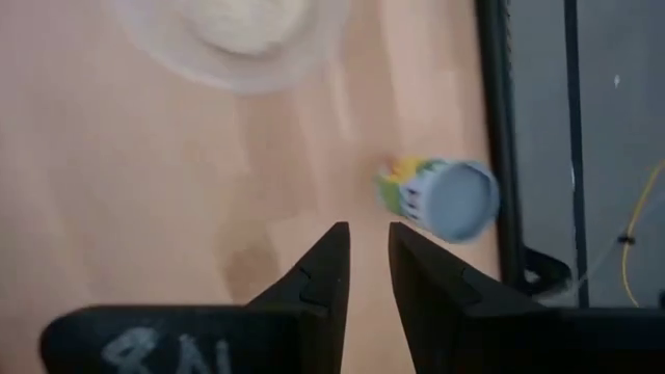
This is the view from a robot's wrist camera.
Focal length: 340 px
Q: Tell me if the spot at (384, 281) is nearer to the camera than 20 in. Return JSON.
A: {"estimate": true}
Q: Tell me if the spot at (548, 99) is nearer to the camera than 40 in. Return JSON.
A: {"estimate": false}
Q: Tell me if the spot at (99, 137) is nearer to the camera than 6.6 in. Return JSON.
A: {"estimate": false}
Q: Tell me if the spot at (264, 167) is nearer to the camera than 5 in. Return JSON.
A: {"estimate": false}
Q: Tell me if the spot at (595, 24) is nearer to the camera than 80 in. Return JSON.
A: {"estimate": true}
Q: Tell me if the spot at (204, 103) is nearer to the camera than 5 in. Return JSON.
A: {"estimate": false}
